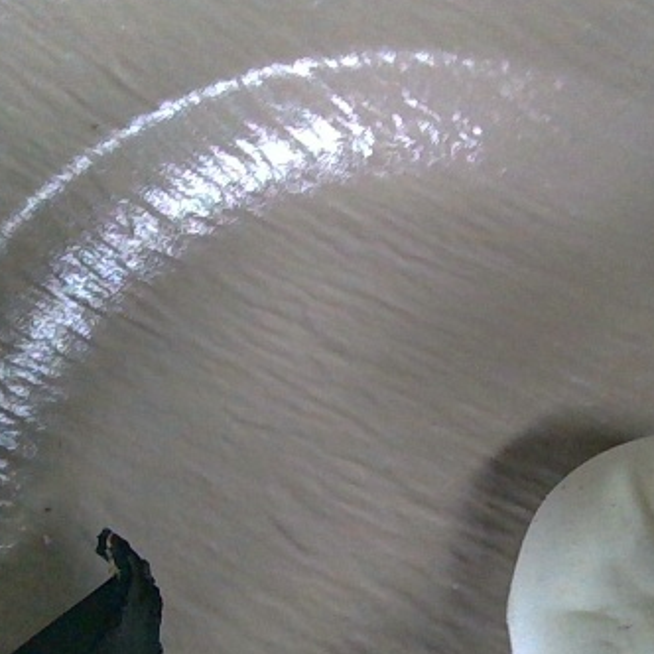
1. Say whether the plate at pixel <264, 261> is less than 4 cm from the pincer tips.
no
